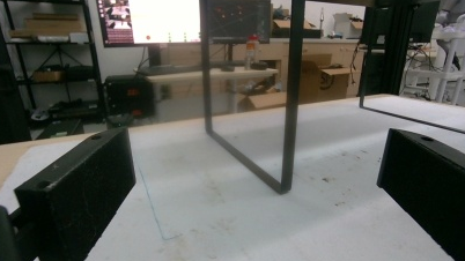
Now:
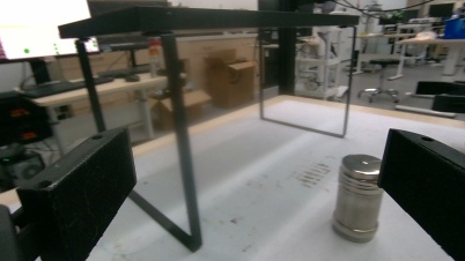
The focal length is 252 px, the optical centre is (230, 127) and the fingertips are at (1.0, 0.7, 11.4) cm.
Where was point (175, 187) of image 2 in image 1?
[265, 144]
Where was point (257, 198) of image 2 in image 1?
[353, 166]
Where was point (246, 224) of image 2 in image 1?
[340, 185]
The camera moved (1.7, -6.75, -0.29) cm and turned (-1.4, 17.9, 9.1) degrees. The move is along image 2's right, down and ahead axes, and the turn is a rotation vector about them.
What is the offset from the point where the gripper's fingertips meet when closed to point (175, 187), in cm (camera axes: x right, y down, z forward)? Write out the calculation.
In image 1: (265, 144)
Lens distortion: small
Without the rotation = (265, 144) rotated by (1.4, -17.9, -9.1) degrees = (188, 138)
Disparity in y = 138 - 187 = -49 px
Pixels from centre = 138 - 127 = 11 px
Depth = (focal length * move down - pixels from centre * move ahead) / disparity = (252 * (-6.75) - 11 * (-0.29)) / (-49) = (-1701 - (-3.19)) / (-49) = -1697.81 / (-49) = 34.6 cm
Right of the camera = (x - centre x) * depth / focal length = (175 - 230) * 34.6 / 252 = -7.6 cm
Down from the camera = (y - centre y) * depth / focal length = (187 - 127) * 34.6 / 252 = 8.2 cm
Offset = (right, down, depth) - fingertips = (-7.6, 8.2, 34.6) - (1.0, 0.7, 11.4) = (-8.6, 7.5, 23.2) cm
Would the fingertips close on that exact spot? no
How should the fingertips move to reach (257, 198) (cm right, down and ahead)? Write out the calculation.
In image 1: (353, 166)
Lens distortion: small
Without the rotation = (353, 166) rotated by (1.4, -17.9, -9.1) degrees = (270, 144)
Disparity in y = 144 - 198 = -54 px
Pixels from centre = 144 - 127 = 17 px
Depth = (focal length * move down - pixels from centre * move ahead) / disparity = (252 * (-6.75) - 17 * (-0.29)) / (-54) = (-1701 - (-4.93)) / (-54) = -1696.07 / (-54) = 31.4 cm
Right of the camera = (x - centre x) * depth / focal length = (257 - 230) * 31.4 / 252 = 3.4 cm
Down from the camera = (y - centre y) * depth / focal length = (198 - 127) * 31.4 / 252 = 8.8 cm
Offset = (right, down, depth) - fingertips = (3.4, 8.8, 31.4) - (1.0, 0.7, 11.4) = (2.4, 8.1, 20.0) cm
Would the fingertips close on that exact spot? no
